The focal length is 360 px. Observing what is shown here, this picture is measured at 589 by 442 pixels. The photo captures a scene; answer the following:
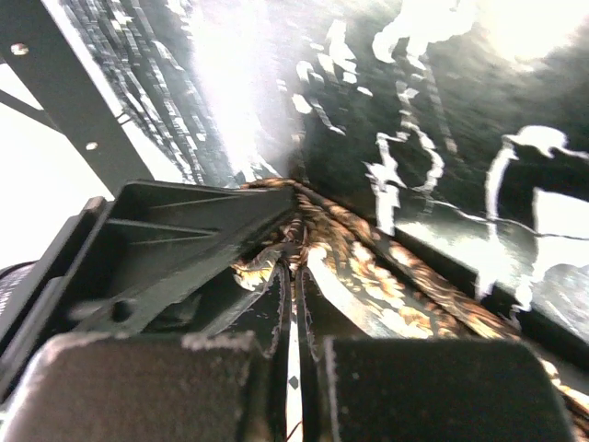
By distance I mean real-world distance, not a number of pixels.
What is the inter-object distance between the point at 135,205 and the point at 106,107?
0.23 meters

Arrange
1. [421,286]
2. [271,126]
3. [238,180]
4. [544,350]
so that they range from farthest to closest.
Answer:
1. [238,180]
2. [271,126]
3. [421,286]
4. [544,350]

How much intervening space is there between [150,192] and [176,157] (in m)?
0.20

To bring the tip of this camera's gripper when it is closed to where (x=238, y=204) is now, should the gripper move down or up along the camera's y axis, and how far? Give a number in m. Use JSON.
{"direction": "up", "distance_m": 0.028}

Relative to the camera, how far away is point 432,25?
0.07 m

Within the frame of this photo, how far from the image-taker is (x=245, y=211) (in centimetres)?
15.1

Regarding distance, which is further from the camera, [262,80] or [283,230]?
[283,230]

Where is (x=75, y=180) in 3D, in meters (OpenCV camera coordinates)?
(-0.225, -0.045, 0.361)

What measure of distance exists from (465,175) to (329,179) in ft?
0.19

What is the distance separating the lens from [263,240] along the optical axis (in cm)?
14.9

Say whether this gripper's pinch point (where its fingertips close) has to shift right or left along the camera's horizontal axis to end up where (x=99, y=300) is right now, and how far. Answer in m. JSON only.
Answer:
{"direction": "left", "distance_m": 0.077}

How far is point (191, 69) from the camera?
6.90 inches

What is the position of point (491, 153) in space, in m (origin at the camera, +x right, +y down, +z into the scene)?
(0.039, -0.014, 0.072)

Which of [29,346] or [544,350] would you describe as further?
[29,346]

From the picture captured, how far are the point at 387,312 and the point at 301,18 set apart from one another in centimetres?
10.7

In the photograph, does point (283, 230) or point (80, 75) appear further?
point (80, 75)

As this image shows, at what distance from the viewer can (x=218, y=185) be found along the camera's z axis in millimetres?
281

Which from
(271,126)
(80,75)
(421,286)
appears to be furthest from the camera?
(80,75)

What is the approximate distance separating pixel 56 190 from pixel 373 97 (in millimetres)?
372

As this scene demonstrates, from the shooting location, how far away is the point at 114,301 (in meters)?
0.13

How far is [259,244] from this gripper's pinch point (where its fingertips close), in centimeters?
1.8

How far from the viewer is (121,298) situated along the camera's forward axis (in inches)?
5.05

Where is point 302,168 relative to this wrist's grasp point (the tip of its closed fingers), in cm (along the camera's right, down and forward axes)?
(0.3, -4.2, -0.2)

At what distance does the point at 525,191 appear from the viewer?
0.235 ft

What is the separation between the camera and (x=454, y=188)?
0.09 metres

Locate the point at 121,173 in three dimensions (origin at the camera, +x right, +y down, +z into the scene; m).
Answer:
(-0.192, -0.055, 0.387)

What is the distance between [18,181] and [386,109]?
0.37 meters
